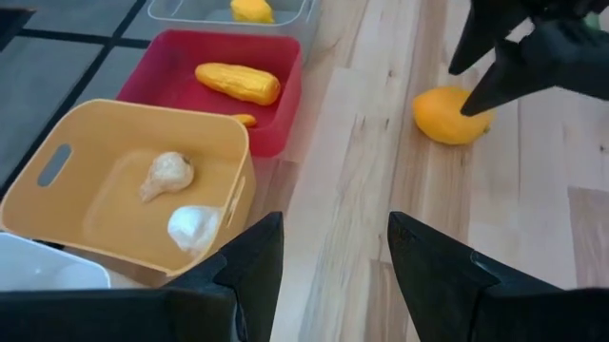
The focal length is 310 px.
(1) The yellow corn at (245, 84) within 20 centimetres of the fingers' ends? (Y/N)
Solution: N
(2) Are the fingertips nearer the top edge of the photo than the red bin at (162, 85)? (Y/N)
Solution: N
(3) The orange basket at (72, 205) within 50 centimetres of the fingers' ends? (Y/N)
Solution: Y
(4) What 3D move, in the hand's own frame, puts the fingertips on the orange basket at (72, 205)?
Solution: left by 25.7 centimetres, then down by 8.5 centimetres, then forward by 19.2 centimetres
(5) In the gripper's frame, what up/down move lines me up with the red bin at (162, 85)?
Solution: up by 2.9 centimetres
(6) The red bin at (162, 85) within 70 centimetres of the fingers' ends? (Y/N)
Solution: Y
